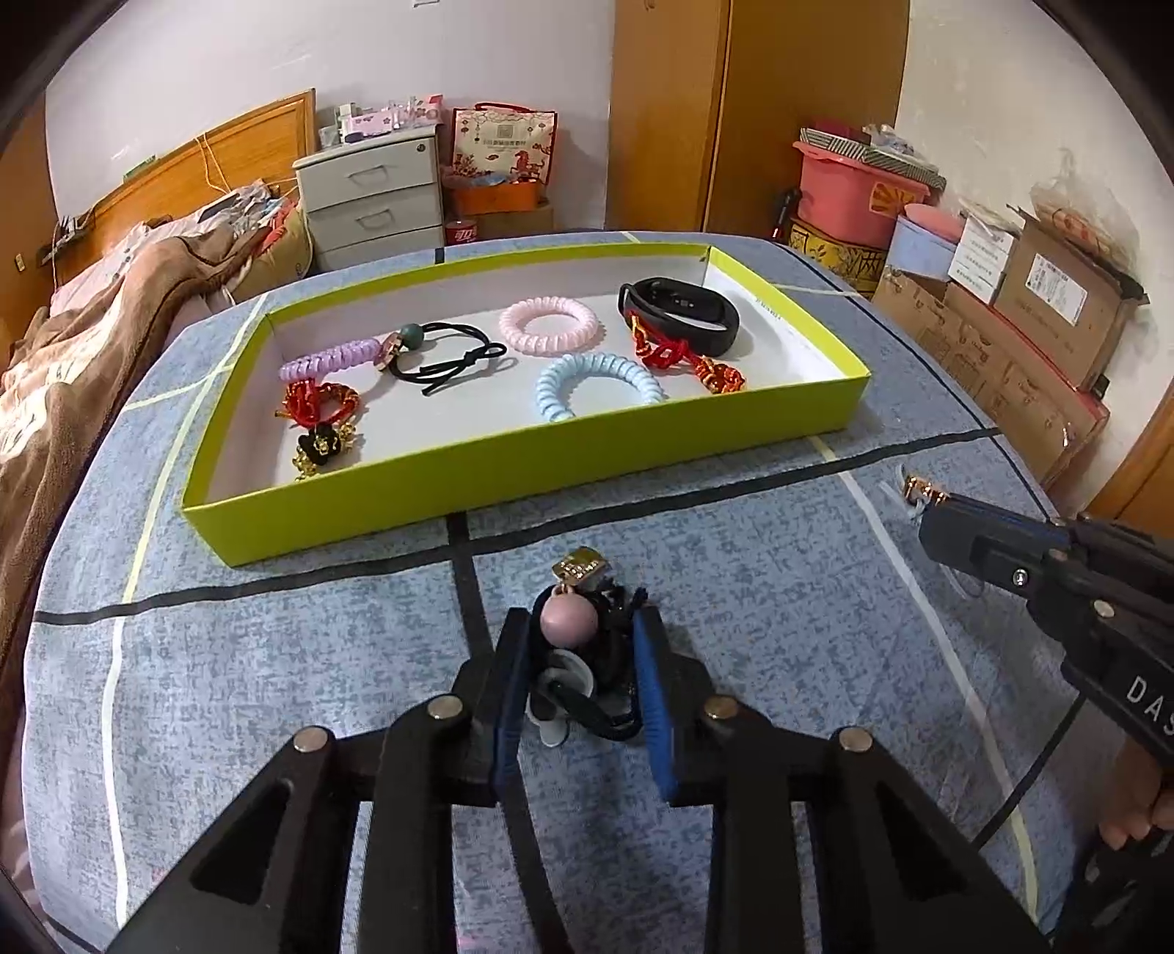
- Is the pink bead at 567,624 farther from the camera than the pink bin at 852,195, or is it the other way around?
- the pink bin
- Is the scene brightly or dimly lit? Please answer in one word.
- Brightly
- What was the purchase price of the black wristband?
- The price of the black wristband cannot be determined from the photo.
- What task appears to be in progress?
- Grippers appear to be sorting hair ties and similar small accessories between the tabletop and a shallow box.
